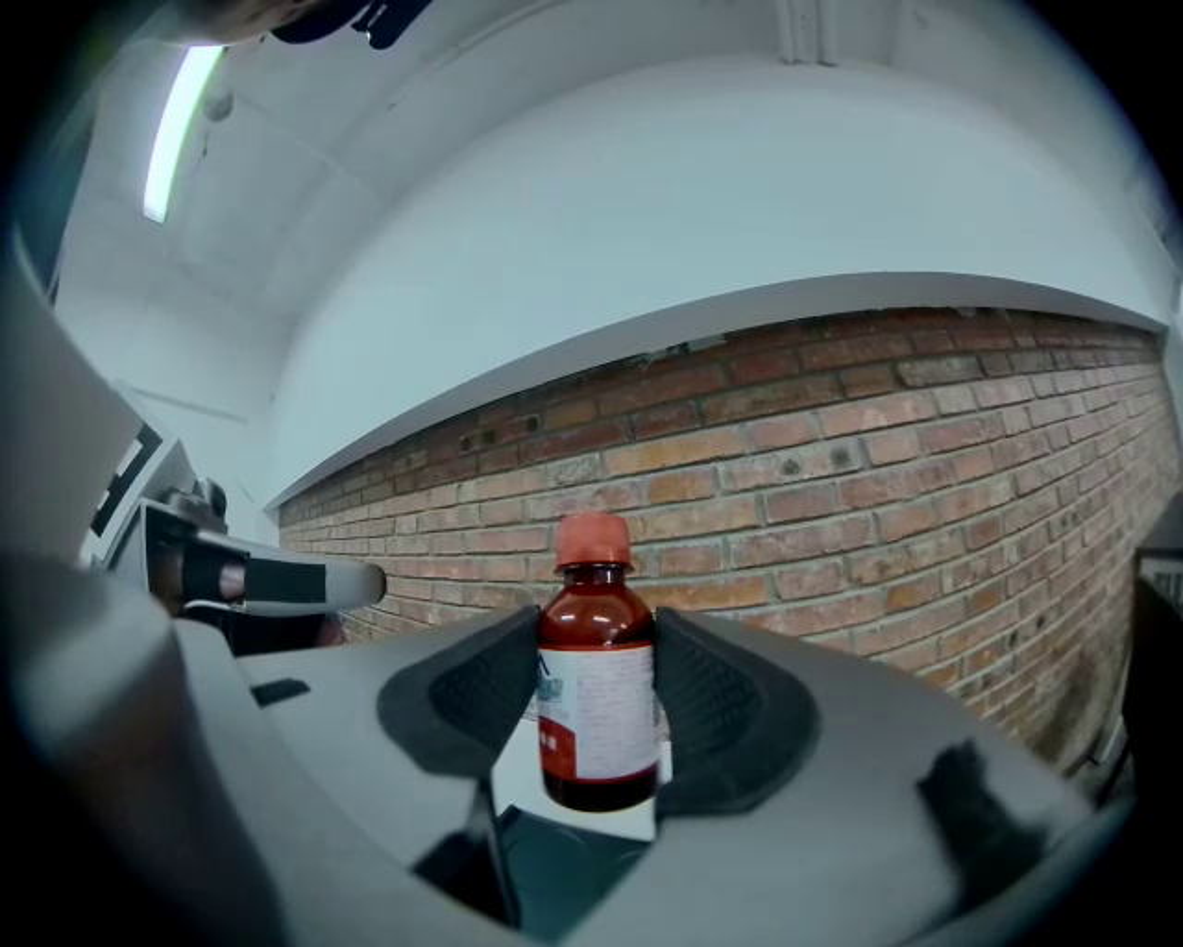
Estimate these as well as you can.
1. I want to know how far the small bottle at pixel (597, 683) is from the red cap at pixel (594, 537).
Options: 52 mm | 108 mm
52 mm
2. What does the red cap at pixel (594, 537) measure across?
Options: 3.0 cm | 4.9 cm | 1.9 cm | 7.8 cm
1.9 cm
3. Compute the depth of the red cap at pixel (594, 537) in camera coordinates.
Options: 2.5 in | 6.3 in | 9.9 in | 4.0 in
4.0 in
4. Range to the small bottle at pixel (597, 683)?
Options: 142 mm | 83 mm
83 mm
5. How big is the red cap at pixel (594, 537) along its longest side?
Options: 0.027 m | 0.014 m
0.027 m
